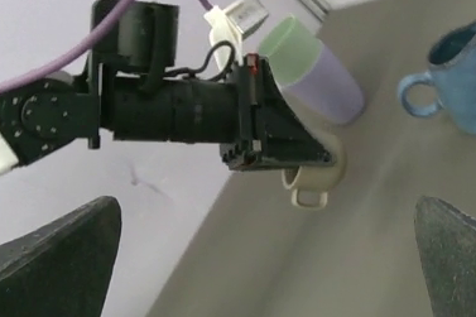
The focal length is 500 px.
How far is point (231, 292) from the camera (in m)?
0.652
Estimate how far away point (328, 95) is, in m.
0.638
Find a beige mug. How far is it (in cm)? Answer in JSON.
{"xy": [320, 177], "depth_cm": 48.9}
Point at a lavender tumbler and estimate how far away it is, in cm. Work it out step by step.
Position in the image: (328, 91)
Edge pixels: (268, 34), (353, 119)
Apparent span = √((353 − 268)² + (119 − 34)²) = 120 px
True span ≈ 15.9 cm
Distance = focal length × true span / apparent span = 500 × 15.9 / 120 = 66.2 cm
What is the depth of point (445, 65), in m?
0.460
